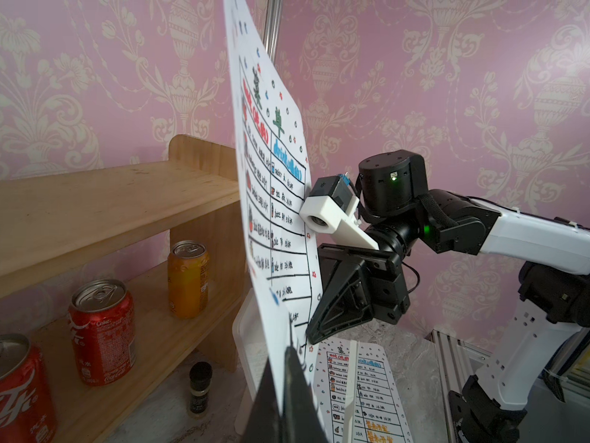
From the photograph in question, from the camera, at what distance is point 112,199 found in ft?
0.917

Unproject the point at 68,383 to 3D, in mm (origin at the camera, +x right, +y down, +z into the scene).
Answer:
(-285, 189, 299)

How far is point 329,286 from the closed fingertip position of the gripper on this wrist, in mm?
164

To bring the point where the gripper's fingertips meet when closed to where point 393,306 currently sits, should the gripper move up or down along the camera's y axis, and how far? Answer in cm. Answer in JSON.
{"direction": "down", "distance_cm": 3.1}

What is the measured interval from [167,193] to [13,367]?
206mm

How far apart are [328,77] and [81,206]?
0.718 metres

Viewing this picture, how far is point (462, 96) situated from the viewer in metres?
0.656

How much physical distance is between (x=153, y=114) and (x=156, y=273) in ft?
1.012

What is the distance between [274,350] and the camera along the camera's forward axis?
0.081 m

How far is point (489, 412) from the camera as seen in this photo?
492mm

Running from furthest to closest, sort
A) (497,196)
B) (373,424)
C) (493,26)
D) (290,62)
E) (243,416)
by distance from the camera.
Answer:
1. (290,62)
2. (497,196)
3. (493,26)
4. (373,424)
5. (243,416)

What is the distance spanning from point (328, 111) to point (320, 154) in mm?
126

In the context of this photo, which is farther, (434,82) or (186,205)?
(434,82)

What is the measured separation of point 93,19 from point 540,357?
87.5cm

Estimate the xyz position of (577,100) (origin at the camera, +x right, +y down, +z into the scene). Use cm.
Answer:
(63.5, -25.5, 58.6)

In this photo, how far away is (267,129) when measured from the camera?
0.490 ft

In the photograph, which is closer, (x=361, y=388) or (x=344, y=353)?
(x=361, y=388)

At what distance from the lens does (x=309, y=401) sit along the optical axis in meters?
0.069

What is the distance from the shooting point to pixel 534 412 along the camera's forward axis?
653mm

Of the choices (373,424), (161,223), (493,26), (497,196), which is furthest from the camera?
(497,196)

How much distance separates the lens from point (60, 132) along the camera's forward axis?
35.8 cm

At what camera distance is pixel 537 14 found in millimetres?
569

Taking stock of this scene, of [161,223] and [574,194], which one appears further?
[574,194]

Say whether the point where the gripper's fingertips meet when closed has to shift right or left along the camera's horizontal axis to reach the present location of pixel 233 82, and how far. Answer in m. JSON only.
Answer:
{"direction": "left", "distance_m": 0.018}

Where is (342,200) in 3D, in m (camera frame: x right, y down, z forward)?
(0.046, -0.019, 0.244)

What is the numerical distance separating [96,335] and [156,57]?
1.515 ft

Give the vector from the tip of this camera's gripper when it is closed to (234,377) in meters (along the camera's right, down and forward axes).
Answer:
(-0.138, 0.290, 0.481)
